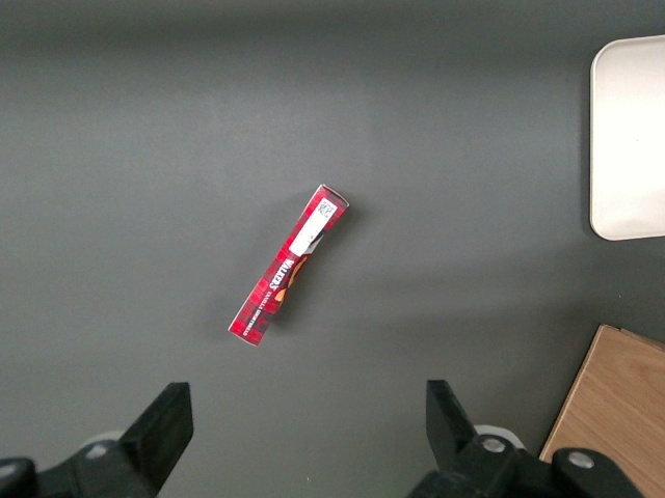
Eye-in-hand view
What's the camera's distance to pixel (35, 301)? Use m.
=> About 0.563 m.
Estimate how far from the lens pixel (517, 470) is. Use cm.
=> I'd say 9.4 cm.
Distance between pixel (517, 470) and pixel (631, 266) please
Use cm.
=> ~61.1 cm
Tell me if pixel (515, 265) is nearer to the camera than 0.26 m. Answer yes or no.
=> no
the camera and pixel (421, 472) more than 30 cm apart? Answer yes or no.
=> yes
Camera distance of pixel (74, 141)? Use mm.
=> About 532 mm.
